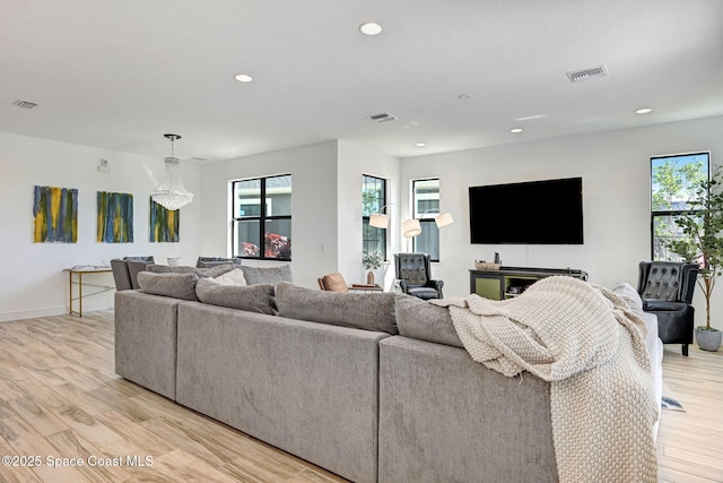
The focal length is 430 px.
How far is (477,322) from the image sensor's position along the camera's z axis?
165 centimetres

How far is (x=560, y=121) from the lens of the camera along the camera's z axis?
5176mm

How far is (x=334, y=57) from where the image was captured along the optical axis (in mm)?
3359

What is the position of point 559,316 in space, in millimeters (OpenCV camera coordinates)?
(720, 271, 1563)

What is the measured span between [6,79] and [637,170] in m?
6.86

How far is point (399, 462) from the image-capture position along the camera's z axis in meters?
1.83

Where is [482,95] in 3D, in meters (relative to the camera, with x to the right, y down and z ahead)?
(1.19, -1.43, 4.23)

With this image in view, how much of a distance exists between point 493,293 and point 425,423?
4668mm

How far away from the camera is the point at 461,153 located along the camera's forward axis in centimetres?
687

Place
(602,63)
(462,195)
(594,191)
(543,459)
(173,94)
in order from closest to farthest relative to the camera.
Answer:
(543,459), (602,63), (173,94), (594,191), (462,195)

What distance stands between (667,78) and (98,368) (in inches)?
220

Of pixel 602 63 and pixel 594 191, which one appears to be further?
pixel 594 191

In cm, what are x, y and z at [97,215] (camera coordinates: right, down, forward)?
(-413, -41, 674)

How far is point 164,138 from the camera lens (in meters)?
6.05

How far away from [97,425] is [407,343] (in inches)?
79.9

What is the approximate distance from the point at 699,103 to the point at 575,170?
1585mm

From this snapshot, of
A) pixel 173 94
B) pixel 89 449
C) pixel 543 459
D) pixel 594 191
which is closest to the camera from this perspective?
pixel 543 459

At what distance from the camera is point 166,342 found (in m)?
2.98

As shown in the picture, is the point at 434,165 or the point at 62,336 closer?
the point at 62,336

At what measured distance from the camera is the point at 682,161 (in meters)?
5.21

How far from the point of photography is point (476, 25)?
288 centimetres

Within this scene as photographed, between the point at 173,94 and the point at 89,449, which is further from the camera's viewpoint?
the point at 173,94

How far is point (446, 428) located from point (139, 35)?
10.3 feet
